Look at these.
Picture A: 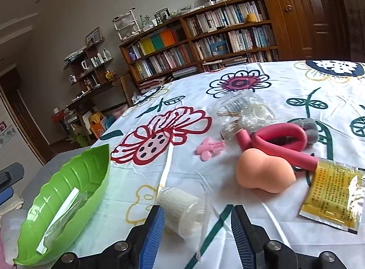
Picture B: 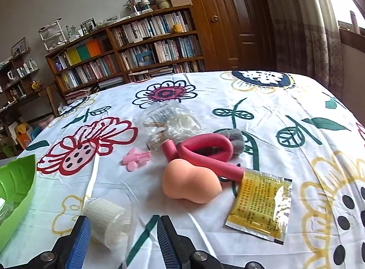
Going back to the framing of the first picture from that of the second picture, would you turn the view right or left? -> left
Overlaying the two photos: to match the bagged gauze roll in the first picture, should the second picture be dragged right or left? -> right
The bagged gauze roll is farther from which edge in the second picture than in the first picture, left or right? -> right
